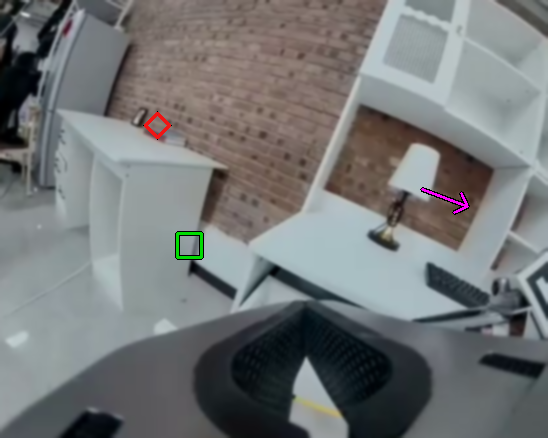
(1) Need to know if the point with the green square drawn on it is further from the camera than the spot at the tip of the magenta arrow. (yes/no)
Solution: Yes.
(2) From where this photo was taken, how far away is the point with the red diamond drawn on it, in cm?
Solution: Depth: 126.7 centimeters.
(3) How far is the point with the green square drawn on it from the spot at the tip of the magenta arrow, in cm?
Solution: Around 147.4 centimeters.
